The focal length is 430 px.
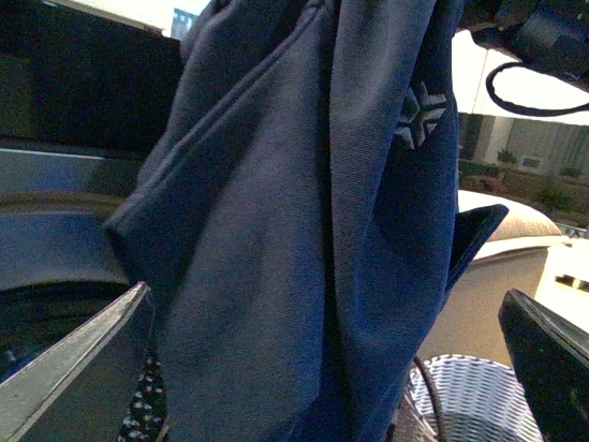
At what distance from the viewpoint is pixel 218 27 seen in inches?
8.07

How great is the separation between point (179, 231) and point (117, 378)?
0.406 ft

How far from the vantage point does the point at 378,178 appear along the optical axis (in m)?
0.177

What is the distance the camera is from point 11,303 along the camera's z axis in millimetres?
305

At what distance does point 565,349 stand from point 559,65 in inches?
9.90

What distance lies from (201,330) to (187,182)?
0.068m

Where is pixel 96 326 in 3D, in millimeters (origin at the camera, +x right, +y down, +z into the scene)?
(-38, 20, 80)

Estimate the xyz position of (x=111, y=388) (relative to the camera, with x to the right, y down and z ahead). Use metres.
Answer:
(-0.035, 0.032, 0.080)

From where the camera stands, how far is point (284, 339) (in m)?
0.171

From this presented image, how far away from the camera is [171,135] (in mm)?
208

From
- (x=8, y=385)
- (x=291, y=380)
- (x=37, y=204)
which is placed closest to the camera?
(x=8, y=385)

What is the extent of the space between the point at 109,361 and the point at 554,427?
3.39 inches

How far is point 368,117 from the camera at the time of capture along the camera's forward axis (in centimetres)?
17.4

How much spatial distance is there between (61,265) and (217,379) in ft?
0.610

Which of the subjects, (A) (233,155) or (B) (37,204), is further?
(B) (37,204)

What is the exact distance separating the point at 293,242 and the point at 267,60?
0.085m

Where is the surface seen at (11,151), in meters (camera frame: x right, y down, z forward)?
(-0.171, -0.042, 0.252)

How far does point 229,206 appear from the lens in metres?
0.194

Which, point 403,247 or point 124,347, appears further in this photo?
point 403,247

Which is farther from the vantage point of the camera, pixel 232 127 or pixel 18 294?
pixel 18 294

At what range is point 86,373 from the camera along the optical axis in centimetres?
7.1

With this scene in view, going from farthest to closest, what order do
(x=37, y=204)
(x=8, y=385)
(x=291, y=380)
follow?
(x=37, y=204), (x=291, y=380), (x=8, y=385)

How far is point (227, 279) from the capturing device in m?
0.190
